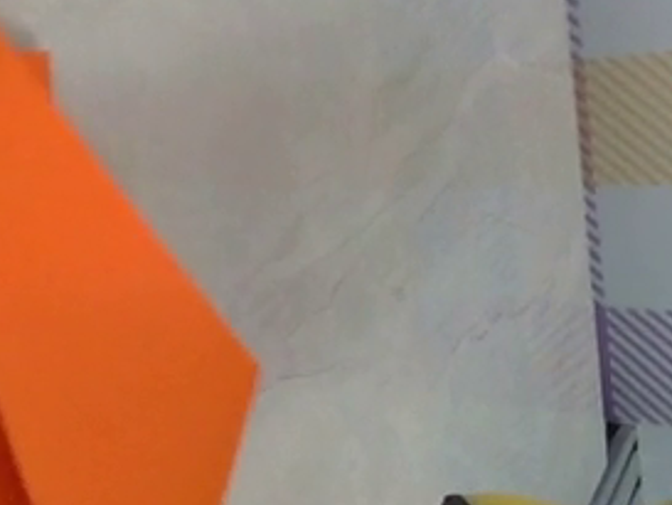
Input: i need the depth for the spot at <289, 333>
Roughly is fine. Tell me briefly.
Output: The spot at <289, 333> sits 31 cm from the camera.
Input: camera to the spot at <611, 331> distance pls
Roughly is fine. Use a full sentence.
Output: The picture puts the spot at <611, 331> at a depth of 72 cm.
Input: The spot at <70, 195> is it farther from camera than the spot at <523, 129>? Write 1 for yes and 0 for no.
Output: 0
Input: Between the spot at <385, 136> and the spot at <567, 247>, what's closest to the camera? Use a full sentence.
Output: In this photo, of the spot at <385, 136> and the spot at <567, 247>, the one closer to the camera is the spot at <385, 136>.
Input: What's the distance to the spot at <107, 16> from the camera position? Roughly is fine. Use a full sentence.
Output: The camera is separated from the spot at <107, 16> by 23 cm.
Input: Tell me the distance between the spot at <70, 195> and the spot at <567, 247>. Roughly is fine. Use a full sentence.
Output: A straight line from the spot at <70, 195> to the spot at <567, 247> would be 44 cm long.
